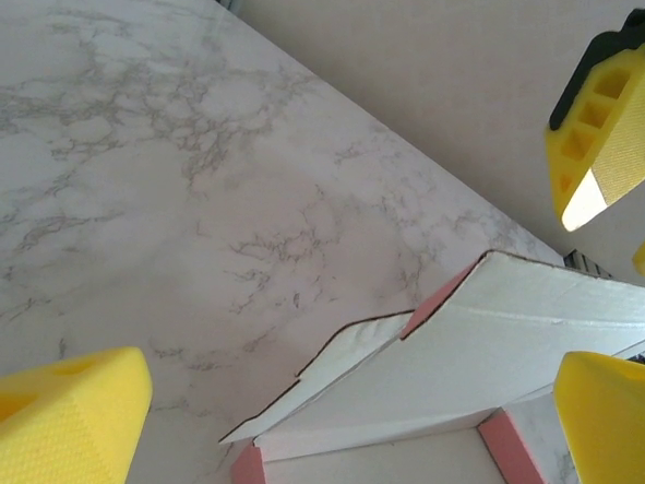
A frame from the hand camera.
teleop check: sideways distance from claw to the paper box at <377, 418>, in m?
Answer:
Right 0.012 m.
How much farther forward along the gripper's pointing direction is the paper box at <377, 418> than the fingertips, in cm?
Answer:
7.2 cm.
